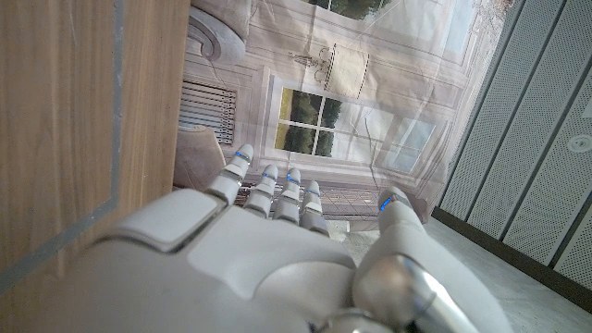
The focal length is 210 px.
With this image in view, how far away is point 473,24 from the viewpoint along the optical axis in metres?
0.582

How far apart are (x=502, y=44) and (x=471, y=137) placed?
0.511 metres

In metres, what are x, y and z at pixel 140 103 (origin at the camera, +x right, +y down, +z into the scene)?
(-0.245, -0.100, 0.316)

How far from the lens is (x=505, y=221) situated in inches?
42.89

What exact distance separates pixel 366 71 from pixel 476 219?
3.887 ft

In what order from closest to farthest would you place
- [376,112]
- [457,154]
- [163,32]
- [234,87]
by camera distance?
[163,32] < [234,87] < [376,112] < [457,154]

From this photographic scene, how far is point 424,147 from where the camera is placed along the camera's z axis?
683 mm

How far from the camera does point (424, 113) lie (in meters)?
0.634

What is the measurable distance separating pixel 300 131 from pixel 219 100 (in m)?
0.233

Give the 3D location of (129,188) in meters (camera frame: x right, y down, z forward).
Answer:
(-0.270, 0.021, 0.327)

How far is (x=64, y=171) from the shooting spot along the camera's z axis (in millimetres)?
200

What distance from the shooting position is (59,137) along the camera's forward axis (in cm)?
18.9

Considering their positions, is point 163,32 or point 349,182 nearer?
point 163,32

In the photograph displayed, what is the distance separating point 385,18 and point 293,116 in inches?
12.94

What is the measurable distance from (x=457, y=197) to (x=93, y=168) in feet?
5.509

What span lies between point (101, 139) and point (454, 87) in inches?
32.43

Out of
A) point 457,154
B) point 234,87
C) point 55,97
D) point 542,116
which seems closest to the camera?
point 55,97

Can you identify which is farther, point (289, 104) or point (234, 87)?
point (289, 104)

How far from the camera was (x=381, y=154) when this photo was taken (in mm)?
700

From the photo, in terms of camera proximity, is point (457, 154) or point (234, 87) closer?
point (234, 87)

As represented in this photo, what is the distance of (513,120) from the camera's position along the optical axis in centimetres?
112.0

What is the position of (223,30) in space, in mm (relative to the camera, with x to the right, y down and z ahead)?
(-183, -317, 494)

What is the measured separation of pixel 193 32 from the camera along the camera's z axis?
0.479 meters
